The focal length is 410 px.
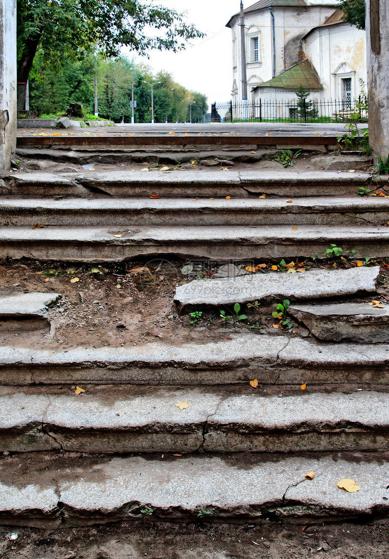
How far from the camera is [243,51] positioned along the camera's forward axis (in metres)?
25.1

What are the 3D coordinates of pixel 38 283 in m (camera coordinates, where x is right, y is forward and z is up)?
(-1.26, 3.35, -0.04)

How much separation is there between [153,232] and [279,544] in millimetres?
2538

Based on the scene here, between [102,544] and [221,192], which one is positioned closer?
[102,544]

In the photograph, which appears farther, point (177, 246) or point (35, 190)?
point (35, 190)

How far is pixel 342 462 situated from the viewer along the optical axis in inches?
83.9

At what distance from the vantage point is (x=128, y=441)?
7.34ft

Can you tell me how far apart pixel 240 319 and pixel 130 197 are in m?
2.18

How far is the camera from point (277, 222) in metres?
3.95

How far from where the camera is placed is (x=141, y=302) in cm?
325

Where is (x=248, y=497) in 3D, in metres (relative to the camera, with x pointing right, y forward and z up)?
(0.25, 1.93, -1.02)

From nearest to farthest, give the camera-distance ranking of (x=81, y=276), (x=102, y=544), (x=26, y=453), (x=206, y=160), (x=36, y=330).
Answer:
(x=102, y=544), (x=26, y=453), (x=36, y=330), (x=81, y=276), (x=206, y=160)

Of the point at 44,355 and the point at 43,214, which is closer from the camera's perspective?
the point at 44,355

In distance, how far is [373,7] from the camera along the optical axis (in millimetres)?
4600

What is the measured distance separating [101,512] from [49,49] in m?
13.2

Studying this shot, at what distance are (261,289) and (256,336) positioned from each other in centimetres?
40

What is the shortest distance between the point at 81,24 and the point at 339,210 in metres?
10.3

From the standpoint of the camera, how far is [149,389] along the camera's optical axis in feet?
8.15

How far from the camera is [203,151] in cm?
551

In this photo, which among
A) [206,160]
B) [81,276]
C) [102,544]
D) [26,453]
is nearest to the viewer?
[102,544]

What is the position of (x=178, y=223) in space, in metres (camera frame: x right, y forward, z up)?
(-0.16, 3.95, 0.54)

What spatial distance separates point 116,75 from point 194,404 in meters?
52.9

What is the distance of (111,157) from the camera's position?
17.8 ft
